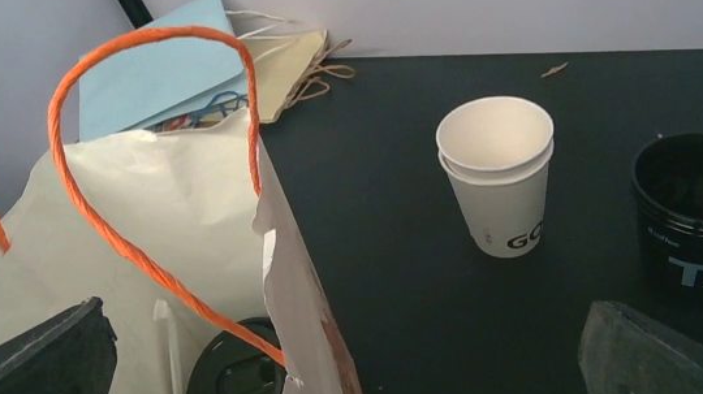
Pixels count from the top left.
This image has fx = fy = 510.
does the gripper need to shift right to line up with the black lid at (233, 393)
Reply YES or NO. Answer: NO.
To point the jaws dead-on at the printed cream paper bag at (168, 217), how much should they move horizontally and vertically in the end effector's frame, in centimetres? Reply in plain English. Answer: The alignment correction needed for the printed cream paper bag at (168, 217) in the gripper's own frame is 10.3 cm left and 9.4 cm down.
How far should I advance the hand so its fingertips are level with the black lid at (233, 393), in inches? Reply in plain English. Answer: The fingertips would draw level with the black lid at (233, 393) after a forward move of 5.5 in.
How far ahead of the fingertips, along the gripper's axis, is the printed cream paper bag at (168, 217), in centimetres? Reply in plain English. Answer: Counting only the direction the gripper points, the printed cream paper bag at (168, 217) is ahead of the jaw tips by 18.1 cm.
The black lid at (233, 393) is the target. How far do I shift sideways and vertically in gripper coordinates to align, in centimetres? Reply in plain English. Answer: To line the gripper up with the black lid at (233, 393) in its own frame, it should move 6.5 cm left and 19.4 cm down.
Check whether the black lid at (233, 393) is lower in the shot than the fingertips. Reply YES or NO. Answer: YES.
